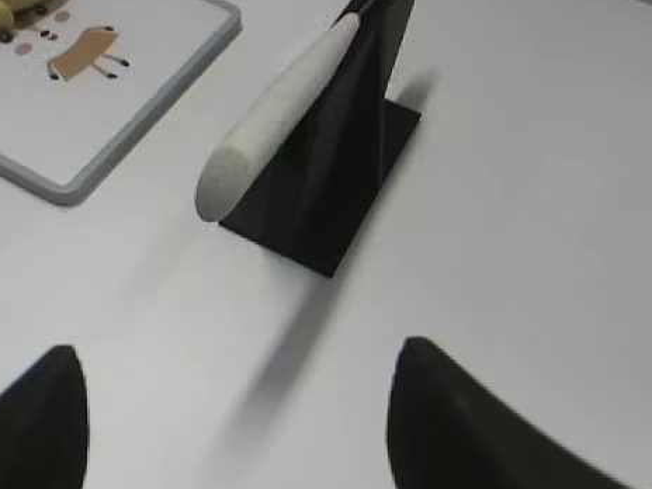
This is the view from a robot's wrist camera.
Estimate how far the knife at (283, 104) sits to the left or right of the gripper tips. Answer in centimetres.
Right: 2.0 cm
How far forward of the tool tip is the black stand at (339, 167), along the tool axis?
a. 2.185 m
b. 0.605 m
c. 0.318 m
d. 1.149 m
c.
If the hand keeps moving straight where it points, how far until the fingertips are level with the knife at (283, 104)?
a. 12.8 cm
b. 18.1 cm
b.
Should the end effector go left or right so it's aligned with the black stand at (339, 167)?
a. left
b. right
b.
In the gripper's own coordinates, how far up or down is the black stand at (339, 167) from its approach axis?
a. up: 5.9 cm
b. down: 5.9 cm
b.
